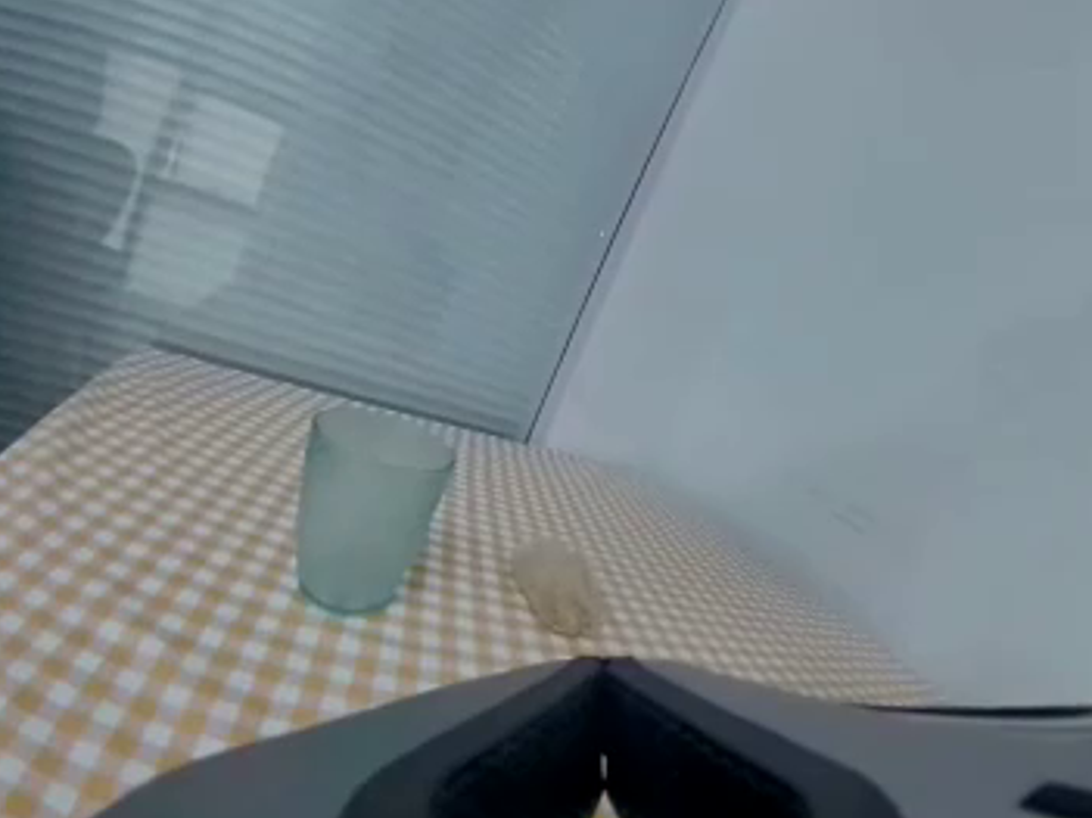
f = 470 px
- Test: the cup at (362,511) width greater than 1.7 inches?
- Yes
- The cup at (362,511) — depth? A rough figure will do. Say it as you would aloud.
- Eight inches
